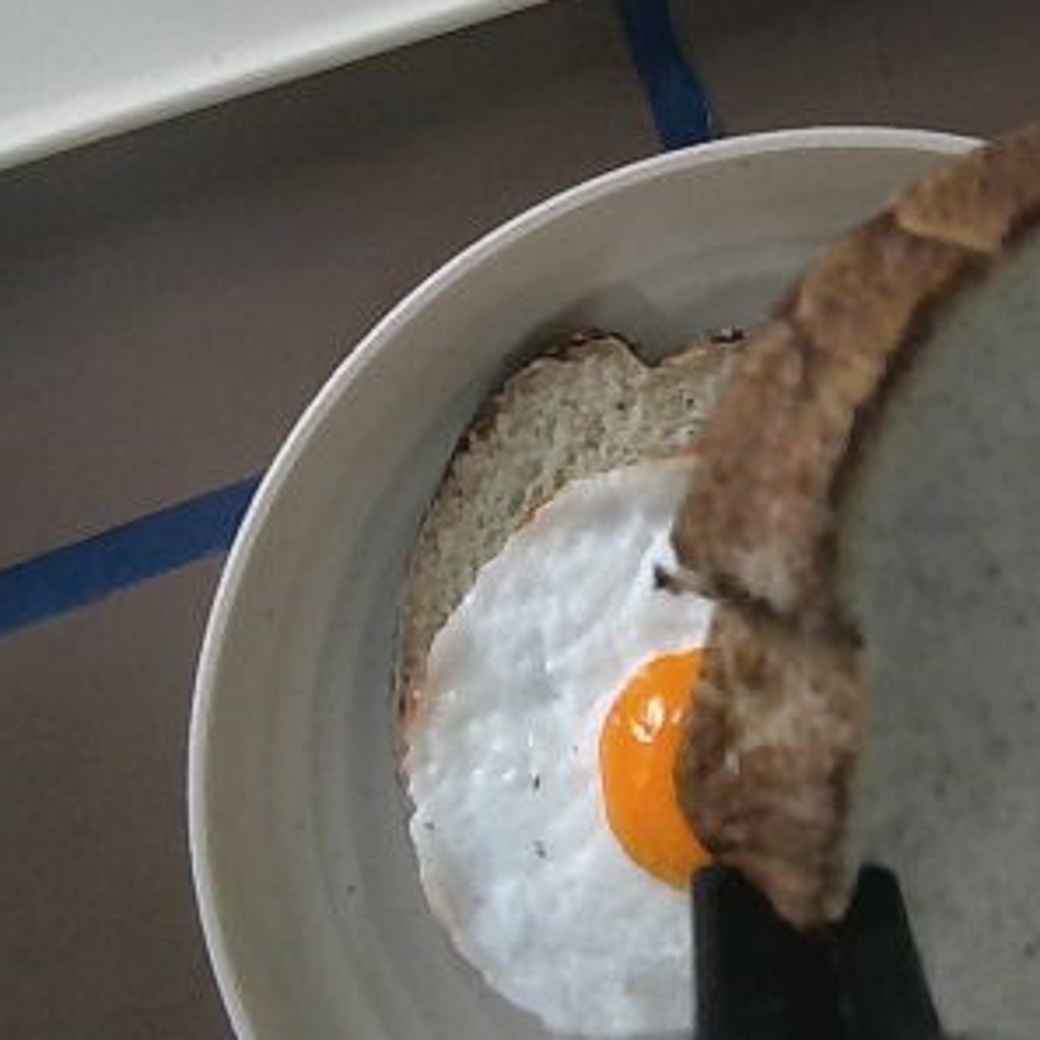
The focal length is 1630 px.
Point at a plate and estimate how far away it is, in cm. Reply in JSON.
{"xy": [358, 1013], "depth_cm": 25.5}
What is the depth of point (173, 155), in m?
0.272
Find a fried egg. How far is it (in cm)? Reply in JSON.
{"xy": [562, 856], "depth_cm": 24.3}
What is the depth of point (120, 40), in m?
0.269
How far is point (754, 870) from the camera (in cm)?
13.1
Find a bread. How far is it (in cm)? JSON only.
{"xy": [996, 530], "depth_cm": 13.7}
